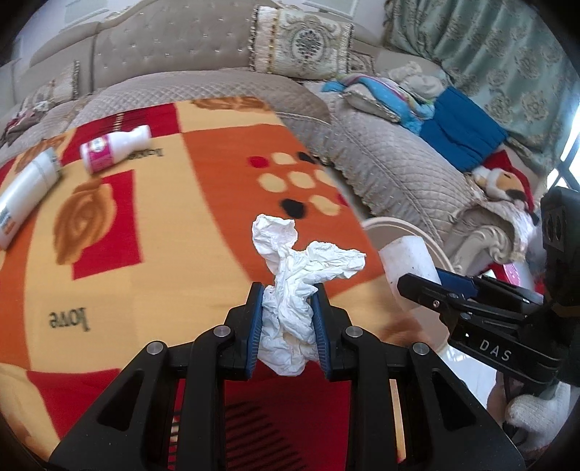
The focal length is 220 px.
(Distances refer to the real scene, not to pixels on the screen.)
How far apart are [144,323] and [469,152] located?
1228 mm

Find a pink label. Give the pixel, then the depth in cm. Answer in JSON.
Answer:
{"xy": [112, 149], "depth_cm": 21.6}

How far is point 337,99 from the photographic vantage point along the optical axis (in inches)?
40.82

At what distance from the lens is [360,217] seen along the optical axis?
3.300 feet

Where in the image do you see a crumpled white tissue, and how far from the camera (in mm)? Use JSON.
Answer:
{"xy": [301, 275], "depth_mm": 108}

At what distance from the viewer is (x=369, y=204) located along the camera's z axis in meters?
0.916

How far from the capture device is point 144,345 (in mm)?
131

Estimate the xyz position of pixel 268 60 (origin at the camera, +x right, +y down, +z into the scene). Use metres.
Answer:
(-0.111, -1.060, 1.031)

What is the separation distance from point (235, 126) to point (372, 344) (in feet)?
1.257

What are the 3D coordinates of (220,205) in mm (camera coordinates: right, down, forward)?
(-71, -34, 232)

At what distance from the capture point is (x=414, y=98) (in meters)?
0.900

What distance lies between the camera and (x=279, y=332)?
0.335 feet

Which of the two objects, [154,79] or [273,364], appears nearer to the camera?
[273,364]

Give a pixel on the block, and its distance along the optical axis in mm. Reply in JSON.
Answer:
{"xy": [408, 265], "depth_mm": 150}

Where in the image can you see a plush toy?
[504, 181]

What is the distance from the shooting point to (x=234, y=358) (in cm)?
6.8

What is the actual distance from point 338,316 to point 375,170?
0.893 meters

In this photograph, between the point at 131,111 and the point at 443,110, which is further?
the point at 443,110

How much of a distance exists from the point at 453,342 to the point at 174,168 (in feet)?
1.068

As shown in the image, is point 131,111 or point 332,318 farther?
point 131,111

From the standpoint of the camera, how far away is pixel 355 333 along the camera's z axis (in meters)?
0.075
